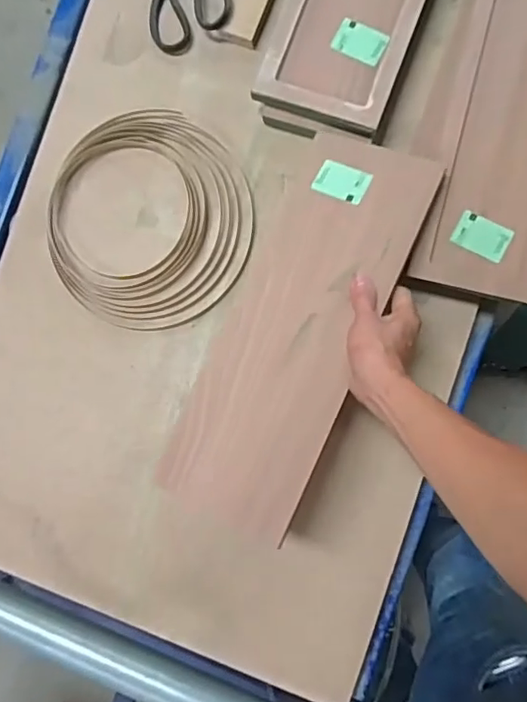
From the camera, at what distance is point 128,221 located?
2.363 feet

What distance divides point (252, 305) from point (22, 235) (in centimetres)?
34.3

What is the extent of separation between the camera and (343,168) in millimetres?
630

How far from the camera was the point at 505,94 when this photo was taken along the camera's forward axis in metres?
0.632

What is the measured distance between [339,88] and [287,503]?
486 millimetres

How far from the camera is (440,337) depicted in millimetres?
660

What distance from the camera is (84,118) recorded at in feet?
2.407

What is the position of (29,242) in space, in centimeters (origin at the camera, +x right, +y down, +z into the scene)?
(-30.7, -14.2, 72.4)

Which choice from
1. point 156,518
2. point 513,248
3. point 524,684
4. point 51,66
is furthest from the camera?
point 51,66

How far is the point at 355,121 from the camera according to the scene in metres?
0.643

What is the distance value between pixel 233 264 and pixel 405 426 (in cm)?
32.7

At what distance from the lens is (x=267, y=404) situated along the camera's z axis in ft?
1.913

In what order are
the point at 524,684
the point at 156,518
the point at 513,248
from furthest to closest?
the point at 156,518 > the point at 513,248 > the point at 524,684

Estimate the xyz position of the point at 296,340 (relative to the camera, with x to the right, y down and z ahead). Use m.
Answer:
(0.035, -0.011, 0.590)

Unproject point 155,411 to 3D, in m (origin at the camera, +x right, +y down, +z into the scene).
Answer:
(-0.137, 0.077, 0.697)

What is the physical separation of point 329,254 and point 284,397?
0.165 m

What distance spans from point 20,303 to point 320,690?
23.95 inches

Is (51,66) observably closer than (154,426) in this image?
No

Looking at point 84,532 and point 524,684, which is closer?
point 524,684

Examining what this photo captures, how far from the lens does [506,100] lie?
0.631 metres

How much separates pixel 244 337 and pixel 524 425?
2.910 ft

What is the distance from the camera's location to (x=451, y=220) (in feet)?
2.068

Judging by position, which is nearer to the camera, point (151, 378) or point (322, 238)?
point (322, 238)
